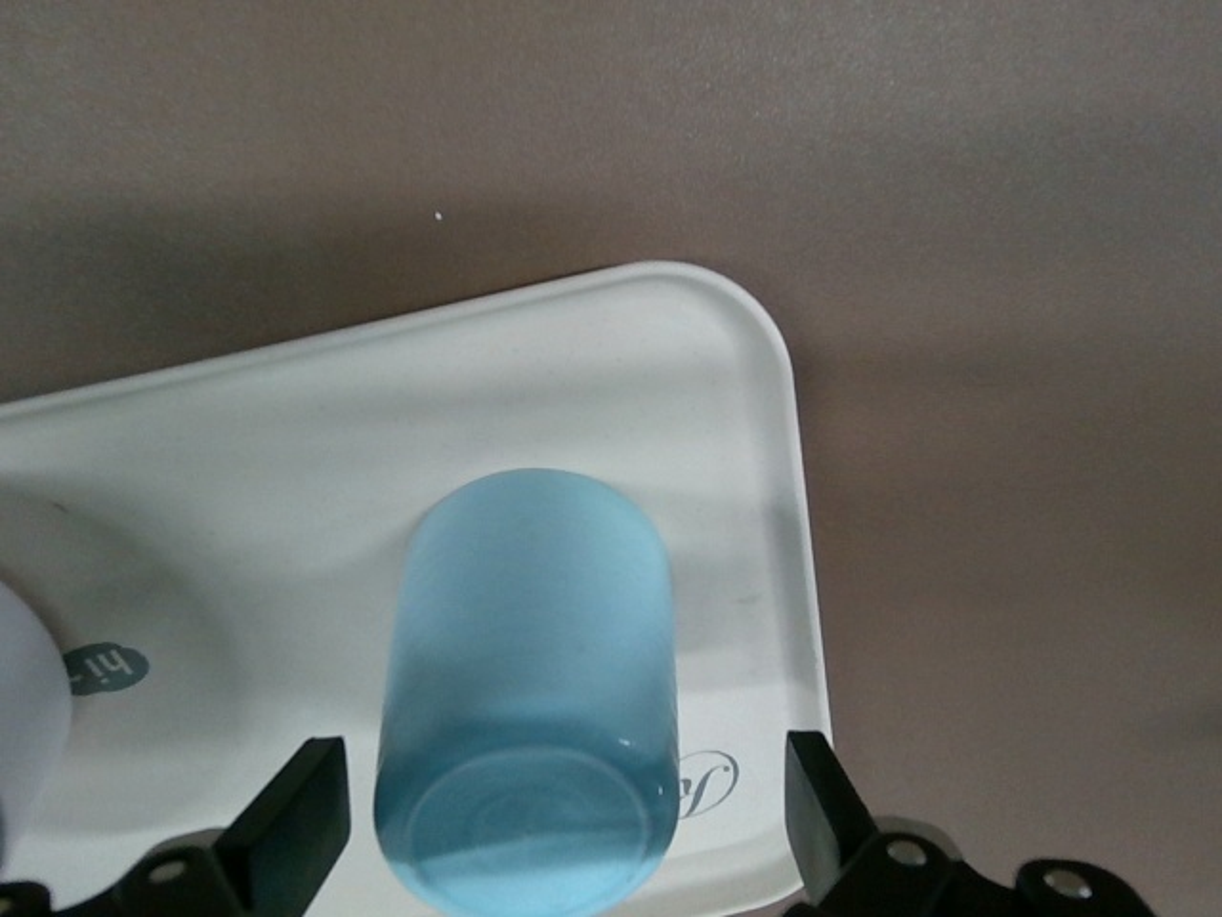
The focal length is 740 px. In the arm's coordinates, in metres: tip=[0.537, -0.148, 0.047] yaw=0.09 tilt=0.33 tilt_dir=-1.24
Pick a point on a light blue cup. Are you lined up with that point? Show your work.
Light blue cup: pixel (527, 793)
Spot straight below the gripper: (570, 746)
Gap right in the picture ≈ -0.007 m
Gap up in the picture ≈ 0.020 m (as if seen from straight overhead; perspective puts the point's pixel below the landing spot)
Picture right, in the arm's axes = (cos(yaw), sin(yaw)) = (cos(0.09), sin(0.09)) = (0.996, 0.090)
Picture up, in the arm's axes = (-sin(yaw), cos(yaw)) = (-0.090, 0.996)
Move = gap right · picture right + gap up · picture up = -0.007 · (0.996, 0.090) + 0.020 · (-0.090, 0.996) = (-0.009, 0.019) m
Target = tip + move = (0.537, -0.148) + (-0.009, 0.019) = (0.528, -0.129) m
Distance to move = √((-0.009)² + 0.019²) = 0.021 m
Lined up (within 0.02 m)? 0.021 ≥ 0.02, so no
